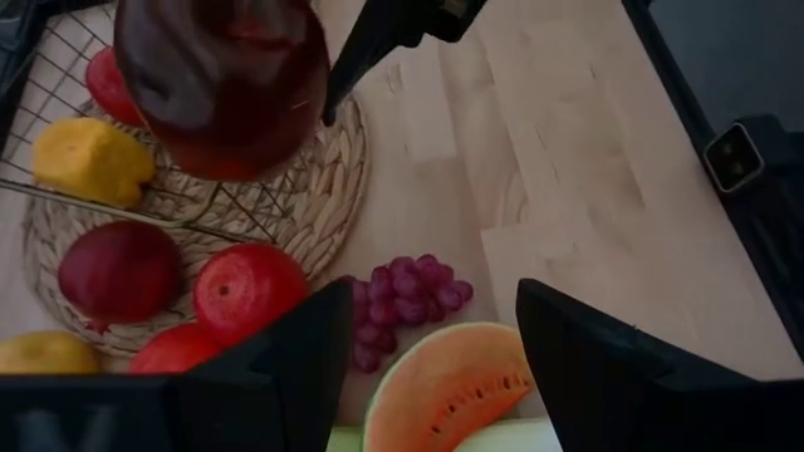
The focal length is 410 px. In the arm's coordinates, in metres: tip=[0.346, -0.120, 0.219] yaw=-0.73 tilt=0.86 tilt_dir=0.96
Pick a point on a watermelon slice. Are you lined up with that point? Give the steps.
Watermelon slice: pixel (459, 381)
Going straight down, the gripper lands at: (460, 389)
Error right in the picture ≈ 0.000 m
Error up in the picture ≈ 0.005 m
Picture right, in the arm's axes = (cos(yaw), sin(yaw)) = (cos(-0.73), sin(-0.73)) = (0.745, -0.667)
Picture up, in the arm's axes = (-sin(yaw), cos(yaw)) = (0.667, 0.745)
Move = error right × picture right + error up × picture up = 0.000 × (0.745, -0.667) + 0.005 × (0.667, 0.745) = (0.003, 0.004) m
Target = tip + move = (0.346, -0.120) + (0.003, 0.004) = (0.349, -0.116) m
Length of the move = √(0.003² + 0.004²) = 0.005 m
Lined up (within 0.02 m)? 0.005 < 0.02, so yes
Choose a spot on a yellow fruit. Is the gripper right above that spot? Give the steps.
Yellow fruit: pixel (93, 162)
Going straight down, the gripper lands at: (460, 389)
Error right in the picture ≈ -0.295 m
Error up in the picture ≈ 0.179 m
Picture right, in the arm's axes = (cos(yaw), sin(yaw)) = (cos(-0.73), sin(-0.73)) = (0.745, -0.667)
Picture up, in the arm's axes = (-sin(yaw), cos(yaw)) = (0.667, 0.745)
Move = error right × picture right + error up × picture up = -0.295 × (0.745, -0.667) + 0.179 × (0.667, 0.745) = (-0.100, 0.330) m
Target = tip + move = (0.346, -0.120) + (-0.100, 0.330) = (0.246, 0.210) m
Length of the move = √((-0.100)² + 0.330²) = 0.345 m
Lined up (within 0.02 m)? 0.345 ≥ 0.02, so no
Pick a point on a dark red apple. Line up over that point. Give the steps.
Dark red apple: pixel (121, 280)
Going straight down, the gripper lands at: (460, 389)
Error right in the picture ≈ -0.242 m
Error up in the picture ≈ 0.075 m
Picture right, in the arm's axes = (cos(yaw), sin(yaw)) = (cos(-0.73), sin(-0.73)) = (0.745, -0.667)
Picture up, in the arm's axes = (-sin(yaw), cos(yaw)) = (0.667, 0.745)
Move = error right × picture right + error up × picture up = -0.242 × (0.745, -0.667) + 0.075 × (0.667, 0.745) = (-0.130, 0.217) m
Target = tip + move = (0.346, -0.120) + (-0.130, 0.217) = (0.216, 0.097) m
Length of the move = √((-0.130)² + 0.217²) = 0.253 m
Lined up before the move (within 0.02 m)? 0.253 ≥ 0.02, so no
